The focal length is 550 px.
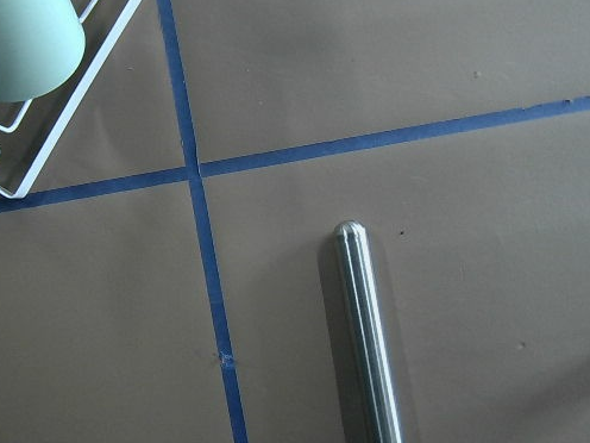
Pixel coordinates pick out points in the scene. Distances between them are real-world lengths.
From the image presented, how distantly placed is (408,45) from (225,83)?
130 mm

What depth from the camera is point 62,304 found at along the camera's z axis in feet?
1.247

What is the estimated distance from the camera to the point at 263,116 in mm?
384

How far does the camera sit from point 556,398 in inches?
15.56

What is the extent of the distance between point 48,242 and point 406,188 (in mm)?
252

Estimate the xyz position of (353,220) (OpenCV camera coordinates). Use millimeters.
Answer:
(41, 0, 385)

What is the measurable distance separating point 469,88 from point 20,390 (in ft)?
1.236

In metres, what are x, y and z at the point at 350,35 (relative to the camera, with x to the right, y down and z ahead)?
(0.038, -0.129, 0.385)

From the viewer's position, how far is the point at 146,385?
38.3cm

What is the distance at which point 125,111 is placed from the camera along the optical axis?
0.380 m

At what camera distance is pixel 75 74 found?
0.375 m

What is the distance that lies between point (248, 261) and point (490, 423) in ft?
0.668

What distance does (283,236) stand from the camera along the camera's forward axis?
1.266ft

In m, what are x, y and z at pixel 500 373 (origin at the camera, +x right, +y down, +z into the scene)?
(0.143, 0.106, 0.394)

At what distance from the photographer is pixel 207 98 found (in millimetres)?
382

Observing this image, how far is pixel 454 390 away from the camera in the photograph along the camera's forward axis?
39.3cm

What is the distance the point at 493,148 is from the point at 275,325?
0.195 m

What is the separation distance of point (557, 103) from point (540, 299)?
0.137 m
